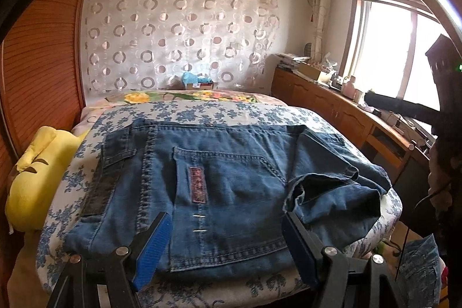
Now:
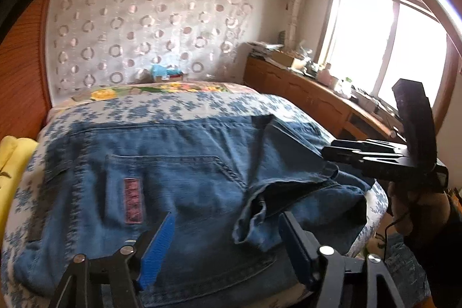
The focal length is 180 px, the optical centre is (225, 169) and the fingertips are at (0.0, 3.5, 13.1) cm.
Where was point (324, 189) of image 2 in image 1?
[346, 186]
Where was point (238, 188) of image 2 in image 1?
[280, 182]
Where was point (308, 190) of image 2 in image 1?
[335, 184]
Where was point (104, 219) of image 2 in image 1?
[175, 197]
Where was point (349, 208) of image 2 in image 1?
[367, 199]
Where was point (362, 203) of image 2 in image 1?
[376, 198]
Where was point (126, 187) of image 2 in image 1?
[192, 174]
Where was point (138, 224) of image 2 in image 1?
[202, 203]
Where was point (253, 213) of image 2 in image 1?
[296, 195]
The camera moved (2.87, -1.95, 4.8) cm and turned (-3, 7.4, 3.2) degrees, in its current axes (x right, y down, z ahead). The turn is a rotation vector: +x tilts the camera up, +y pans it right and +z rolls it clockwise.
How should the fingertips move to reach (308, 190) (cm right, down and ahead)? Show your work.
Same point in image 1: (335, 184)
Lens distortion: large, but it mostly cancels out here
With the camera's turn undone = (335, 184) rotated by (3, -7.4, -3.2) degrees = (305, 169)
Parallax in y = 169 - 190 = -21 px
Pixels from centre = 169 - 169 = 0 px
Depth = (focal length * move down - pixels from centre * move ahead) / parallax = (180 * (-1.95) - 0 * 4.8) / (-21) = (-351 - 0) / (-21) = -351 / (-21) = 16.7 cm
Right of the camera ~ 8.3 cm
Down from the camera ~ 2.1 cm
Offset = (right, down, depth) - fingertips = (8.3, 2.1, 16.7) - (0.0, 3.5, 13.1) = (8.3, -1.4, 3.6) cm
Between the fingers? no
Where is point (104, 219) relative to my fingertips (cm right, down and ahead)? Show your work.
Same point in image 1: (175, 197)
Lens distortion: too large to triangulate
Estimated depth ~ 12.1 cm
Right of the camera ~ -10.1 cm
Down from the camera ~ 4.1 cm
Offset = (right, down, depth) - fingertips = (-10.1, 4.1, 12.1) - (0.0, 3.5, 13.1) = (-10.1, 0.6, -1.0) cm
Between the fingers? no
